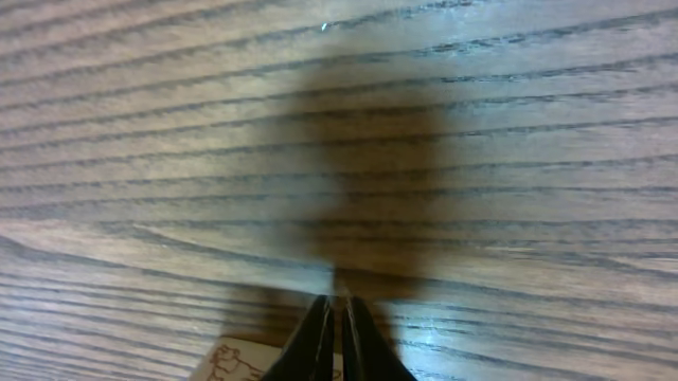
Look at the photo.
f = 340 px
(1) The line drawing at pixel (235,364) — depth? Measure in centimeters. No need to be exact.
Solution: 11 cm
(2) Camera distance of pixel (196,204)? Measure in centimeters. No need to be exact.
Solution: 11 cm
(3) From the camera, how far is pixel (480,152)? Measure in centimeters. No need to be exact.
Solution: 9 cm
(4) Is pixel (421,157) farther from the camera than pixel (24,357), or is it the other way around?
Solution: pixel (24,357)
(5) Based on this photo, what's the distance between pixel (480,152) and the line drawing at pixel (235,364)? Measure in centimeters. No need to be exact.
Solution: 10 cm
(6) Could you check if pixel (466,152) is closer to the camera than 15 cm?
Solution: yes
